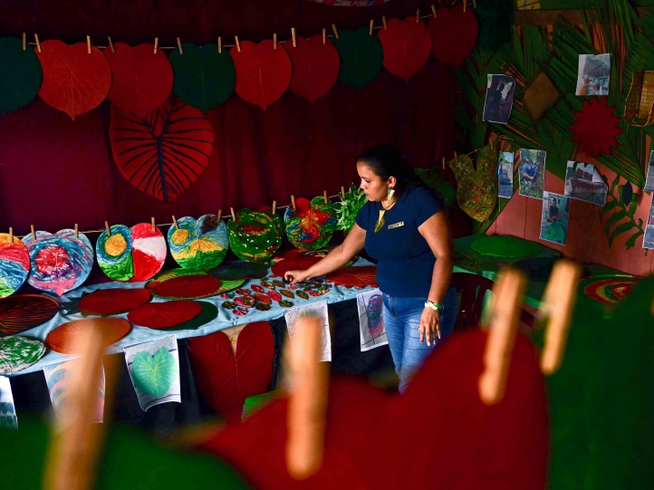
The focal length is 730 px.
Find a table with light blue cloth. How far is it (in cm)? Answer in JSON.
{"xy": [132, 338], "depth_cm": 303.6}
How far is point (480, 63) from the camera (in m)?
4.31
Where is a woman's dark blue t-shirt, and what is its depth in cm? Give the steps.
Location: (401, 243)
Opposite edges: (401, 296), (404, 191)
Span in pixels = √((404 - 401)² + (296 - 191)²) = 105 px
Physical span ≈ 45.3 cm
Distance = focal length × physical span / span in pixels = 730 × 45.3 / 105 = 314.9 cm
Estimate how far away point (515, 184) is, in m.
4.37
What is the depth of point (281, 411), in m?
0.96
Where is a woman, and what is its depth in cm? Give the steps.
Location: (400, 257)
Opposite edges: (379, 145), (422, 362)
Span in pixels = √((422 - 379)² + (362 - 145)²) = 221 px
Physical span ≈ 95.1 cm
Distance = focal length × physical span / span in pixels = 730 × 95.1 / 221 = 314.1 cm
